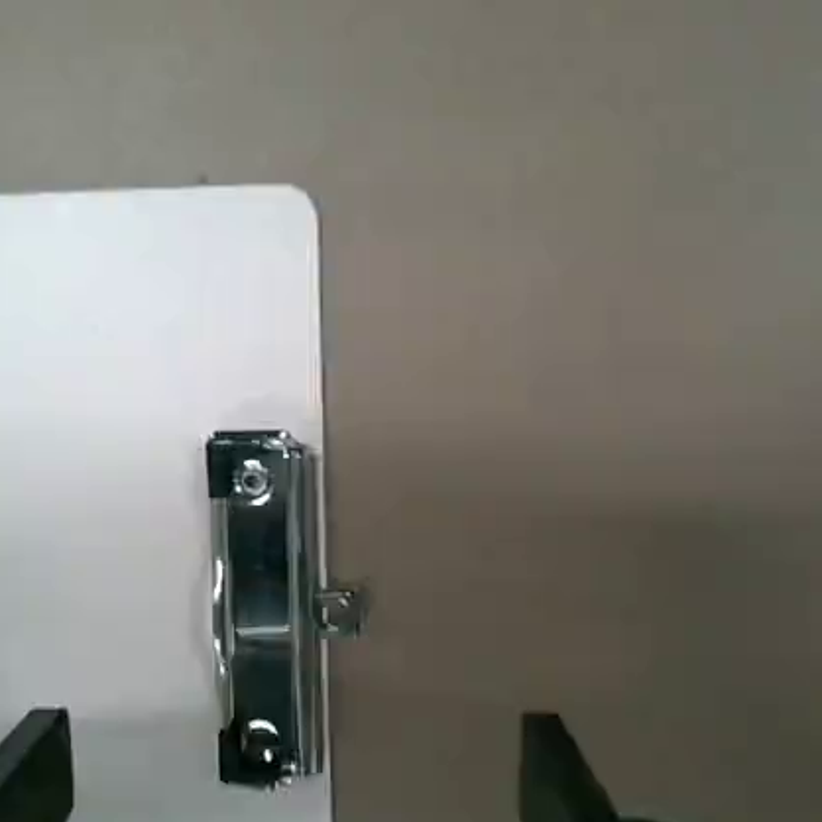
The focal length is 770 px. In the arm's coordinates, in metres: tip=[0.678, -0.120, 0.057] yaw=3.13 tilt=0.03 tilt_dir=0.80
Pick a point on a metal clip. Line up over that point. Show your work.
Metal clip: at (274, 604)
Spot straight below the gripper: (317, 638)
Offset right in the image ≈ -0.011 m
Offset up in the image ≈ 0.011 m
Image right, in the arm's axes = (cos(yaw), sin(yaw)) = (cos(3.13), sin(3.13)) = (-1.000, 0.012)
Image up, in the arm's axes = (-sin(yaw), cos(yaw)) = (-0.012, -1.000)
Move = offset right × image right + offset up × image up = -0.011 × (-1.000, 0.012) + 0.011 × (-0.012, -1.000) = (0.011, -0.011) m
Goal = tip + move = (0.678, -0.120) + (0.011, -0.011) = (0.689, -0.131) m
Length of the move = √(0.011² + (-0.011)²) = 0.016 m
Lined up before moving (within 0.02 m)? 0.016 < 0.02, so yes
